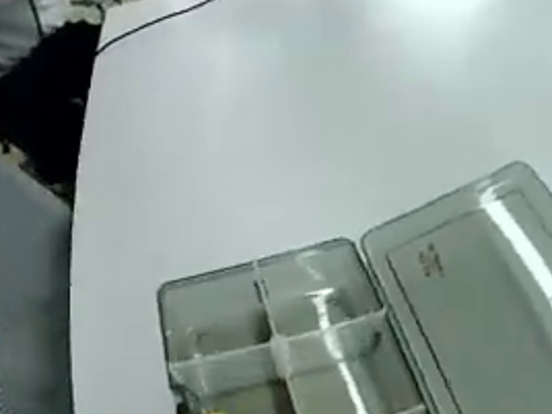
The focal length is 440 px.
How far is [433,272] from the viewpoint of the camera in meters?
0.225

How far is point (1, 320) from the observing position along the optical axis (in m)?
0.253

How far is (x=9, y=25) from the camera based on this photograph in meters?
0.923

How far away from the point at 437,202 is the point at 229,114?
23.2 cm

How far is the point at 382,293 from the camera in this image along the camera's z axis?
21.5 cm

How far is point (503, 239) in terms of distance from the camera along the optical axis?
0.219m

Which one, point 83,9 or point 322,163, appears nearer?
point 322,163

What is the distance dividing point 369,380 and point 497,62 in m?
0.416

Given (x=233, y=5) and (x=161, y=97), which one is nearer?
(x=161, y=97)

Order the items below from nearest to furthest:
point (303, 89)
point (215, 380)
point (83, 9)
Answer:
point (215, 380) → point (303, 89) → point (83, 9)

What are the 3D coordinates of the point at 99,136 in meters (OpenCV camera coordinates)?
(-0.178, -0.072, 0.410)

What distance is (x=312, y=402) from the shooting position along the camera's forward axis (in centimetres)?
22.7

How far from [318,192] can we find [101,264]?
0.569ft

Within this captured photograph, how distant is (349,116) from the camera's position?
39.5 centimetres

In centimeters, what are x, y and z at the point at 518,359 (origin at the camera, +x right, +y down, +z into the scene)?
(11.8, 7.3, 17.9)

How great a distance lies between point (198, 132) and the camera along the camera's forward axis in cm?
39.5

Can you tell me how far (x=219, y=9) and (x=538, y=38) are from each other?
47.1cm
